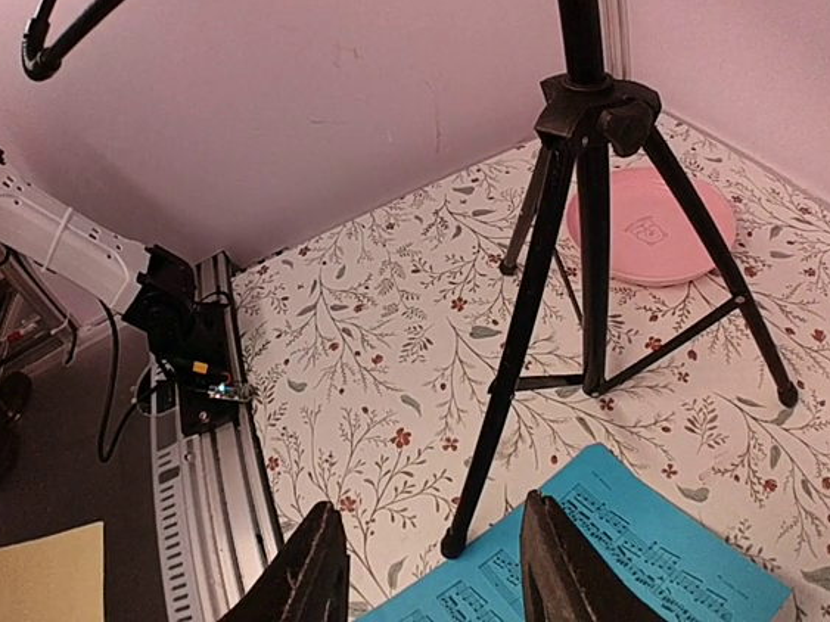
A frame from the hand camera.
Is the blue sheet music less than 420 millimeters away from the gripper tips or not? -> yes
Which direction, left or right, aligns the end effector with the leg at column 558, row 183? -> right
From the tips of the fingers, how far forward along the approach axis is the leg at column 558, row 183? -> 168 millimeters
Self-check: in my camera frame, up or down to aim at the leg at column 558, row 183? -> up
